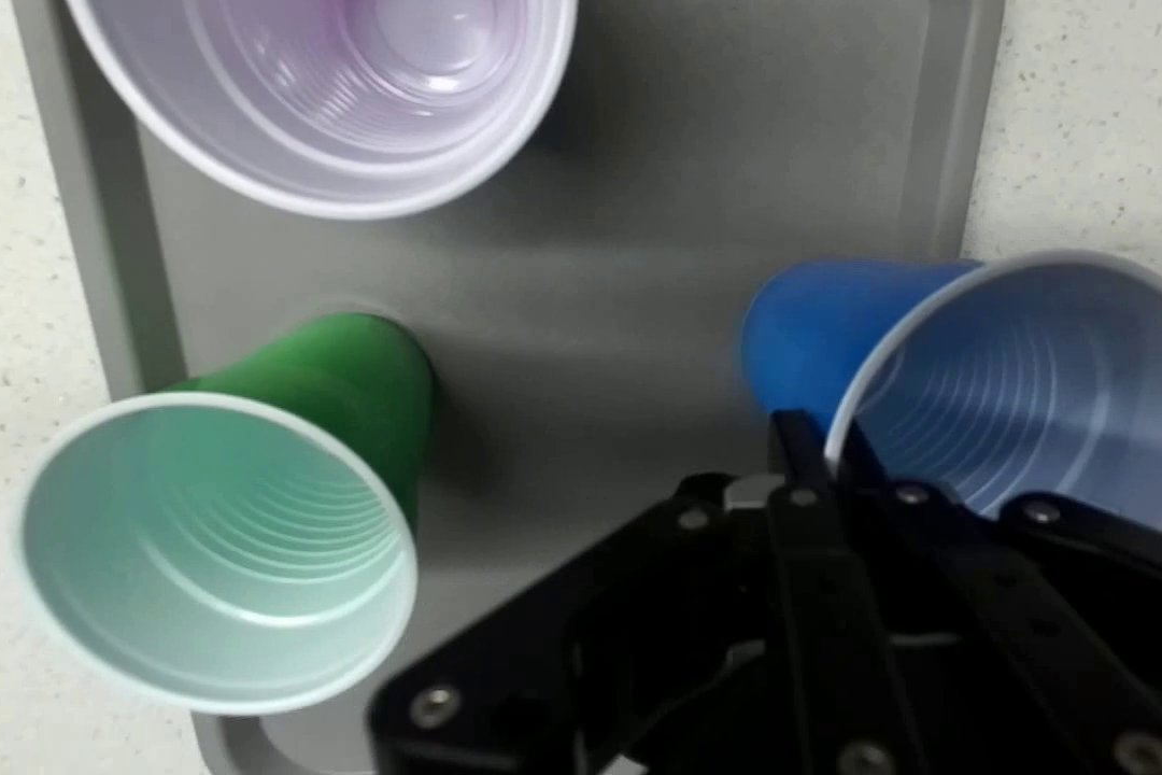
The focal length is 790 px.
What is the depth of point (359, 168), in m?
0.181
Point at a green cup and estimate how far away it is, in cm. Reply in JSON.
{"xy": [216, 541], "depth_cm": 24.0}
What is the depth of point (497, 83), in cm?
25.5
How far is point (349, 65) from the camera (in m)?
0.245
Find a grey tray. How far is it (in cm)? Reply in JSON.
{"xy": [756, 141], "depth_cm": 28.3}
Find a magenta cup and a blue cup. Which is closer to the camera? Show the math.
Magenta cup: pixel (350, 106), depth ≈ 21.8 cm
Blue cup: pixel (1096, 418), depth ≈ 19.2 cm
Depths: 19.2 < 21.8
Closer: blue cup
